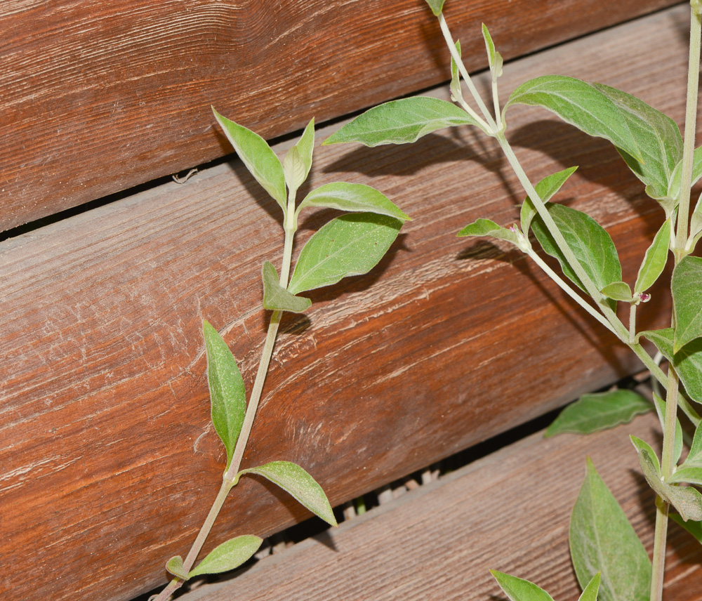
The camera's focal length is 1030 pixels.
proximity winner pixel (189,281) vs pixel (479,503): pixel (189,281)
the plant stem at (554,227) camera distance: 17.0 inches
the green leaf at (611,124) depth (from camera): 16.4 inches
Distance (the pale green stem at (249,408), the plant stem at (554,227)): 5.9 inches
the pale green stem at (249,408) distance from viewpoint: 17.1 inches
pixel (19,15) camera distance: 15.9 inches
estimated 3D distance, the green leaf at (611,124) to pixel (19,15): 9.4 inches
